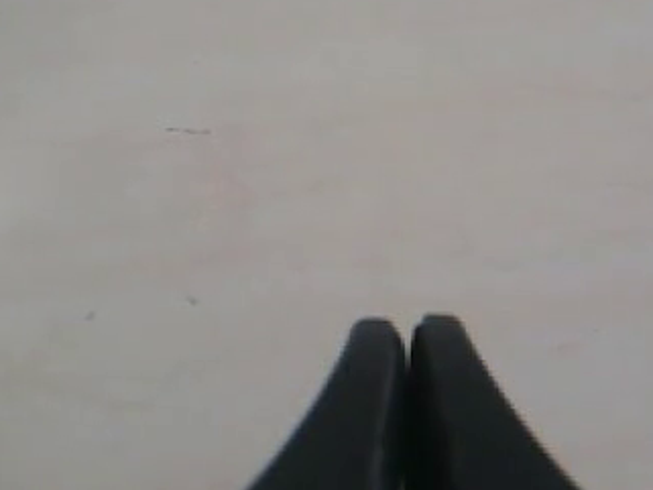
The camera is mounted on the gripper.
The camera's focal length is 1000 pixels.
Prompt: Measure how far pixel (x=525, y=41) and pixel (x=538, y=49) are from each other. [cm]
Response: 1.0 centimetres.

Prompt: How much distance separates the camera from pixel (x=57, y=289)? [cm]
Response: 41.1 centimetres.

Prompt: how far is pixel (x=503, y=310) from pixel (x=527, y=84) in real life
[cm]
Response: 14.7 centimetres.

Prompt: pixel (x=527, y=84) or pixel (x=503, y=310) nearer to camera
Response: Pixel (x=503, y=310).

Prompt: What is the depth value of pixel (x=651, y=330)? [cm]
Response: 34.0 centimetres.

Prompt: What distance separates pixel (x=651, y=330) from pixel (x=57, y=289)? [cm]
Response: 22.7 centimetres.

